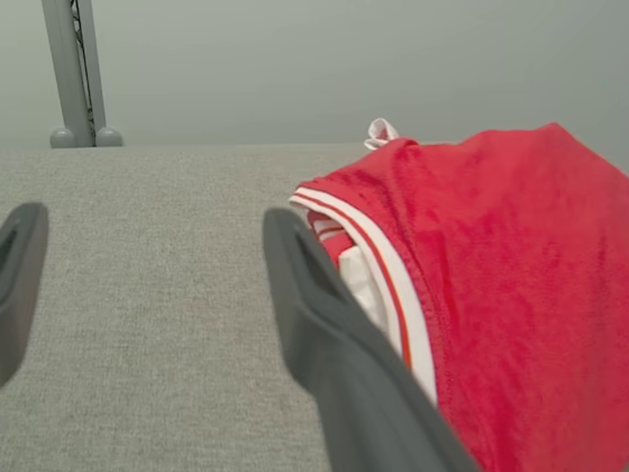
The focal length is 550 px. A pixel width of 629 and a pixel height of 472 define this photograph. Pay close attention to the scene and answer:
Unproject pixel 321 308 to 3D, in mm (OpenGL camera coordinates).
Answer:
(1, -11, -90)

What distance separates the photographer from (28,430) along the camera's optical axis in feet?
0.781

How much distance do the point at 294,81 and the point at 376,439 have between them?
0.719m

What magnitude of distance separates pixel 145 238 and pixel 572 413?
0.241 meters

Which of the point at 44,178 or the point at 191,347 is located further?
the point at 44,178

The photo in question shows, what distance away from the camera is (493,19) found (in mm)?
733

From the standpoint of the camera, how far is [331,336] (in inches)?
3.40

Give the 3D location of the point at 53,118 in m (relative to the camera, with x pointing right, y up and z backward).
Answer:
(-0.375, 0.171, -0.740)

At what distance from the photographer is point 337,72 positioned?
0.752 meters

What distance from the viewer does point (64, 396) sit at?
254 mm

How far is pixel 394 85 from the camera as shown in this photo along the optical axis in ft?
2.528

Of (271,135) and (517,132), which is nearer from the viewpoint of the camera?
(517,132)

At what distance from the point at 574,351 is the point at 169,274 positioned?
202 millimetres

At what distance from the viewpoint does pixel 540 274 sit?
0.934 feet

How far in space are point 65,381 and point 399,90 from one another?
0.624m

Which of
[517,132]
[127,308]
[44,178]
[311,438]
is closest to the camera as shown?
[311,438]

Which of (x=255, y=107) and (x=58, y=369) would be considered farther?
(x=255, y=107)

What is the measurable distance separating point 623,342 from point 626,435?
0.039m

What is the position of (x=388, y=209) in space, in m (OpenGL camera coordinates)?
(0.034, 0.014, -0.291)

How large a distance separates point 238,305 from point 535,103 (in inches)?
24.53

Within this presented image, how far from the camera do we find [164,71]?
0.722 metres

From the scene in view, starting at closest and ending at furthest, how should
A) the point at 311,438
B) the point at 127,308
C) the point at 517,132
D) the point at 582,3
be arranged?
the point at 311,438, the point at 127,308, the point at 517,132, the point at 582,3

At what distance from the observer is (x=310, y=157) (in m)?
0.486
